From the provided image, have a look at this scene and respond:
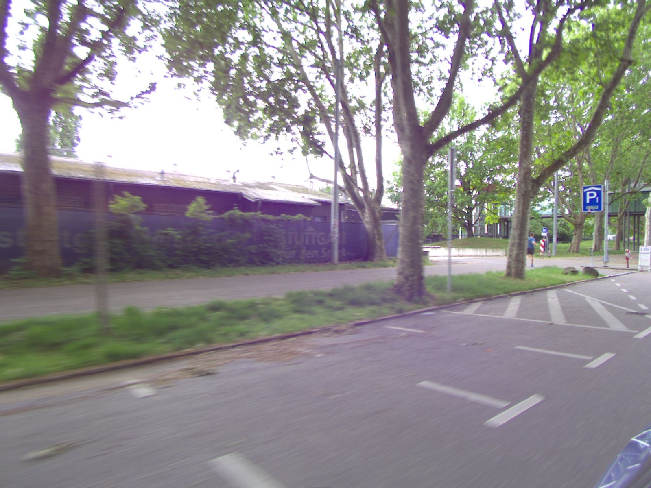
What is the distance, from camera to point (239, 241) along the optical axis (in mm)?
16392

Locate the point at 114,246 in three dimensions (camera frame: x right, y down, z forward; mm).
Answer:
(-6901, 86, 13102)

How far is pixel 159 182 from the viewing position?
19444 millimetres

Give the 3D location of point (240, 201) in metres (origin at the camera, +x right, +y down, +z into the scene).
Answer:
(-4.61, -2.24, 21.77)

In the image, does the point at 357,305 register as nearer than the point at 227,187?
Yes

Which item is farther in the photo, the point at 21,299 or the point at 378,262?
the point at 378,262

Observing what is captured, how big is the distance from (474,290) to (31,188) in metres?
12.7

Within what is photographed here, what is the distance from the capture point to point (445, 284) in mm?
12574

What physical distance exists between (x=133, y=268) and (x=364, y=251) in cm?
1157

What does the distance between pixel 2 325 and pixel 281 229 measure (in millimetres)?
12074

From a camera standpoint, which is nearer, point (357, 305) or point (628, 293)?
point (357, 305)

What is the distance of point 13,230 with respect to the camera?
1177cm

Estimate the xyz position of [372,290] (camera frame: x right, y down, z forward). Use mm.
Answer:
(1266, 1215, 10975)

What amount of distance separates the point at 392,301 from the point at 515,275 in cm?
712

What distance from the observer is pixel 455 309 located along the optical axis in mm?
10201

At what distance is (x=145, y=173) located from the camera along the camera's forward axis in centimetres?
2103

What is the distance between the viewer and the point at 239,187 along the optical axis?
23061 millimetres

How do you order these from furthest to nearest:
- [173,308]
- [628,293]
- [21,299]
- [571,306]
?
[628,293] > [571,306] > [21,299] > [173,308]

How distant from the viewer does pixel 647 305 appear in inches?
389

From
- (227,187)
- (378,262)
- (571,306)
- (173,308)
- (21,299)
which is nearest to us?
(173,308)

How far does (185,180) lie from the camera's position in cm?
2146

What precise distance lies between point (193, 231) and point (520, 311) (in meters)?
11.4

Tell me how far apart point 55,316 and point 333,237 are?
1271 cm
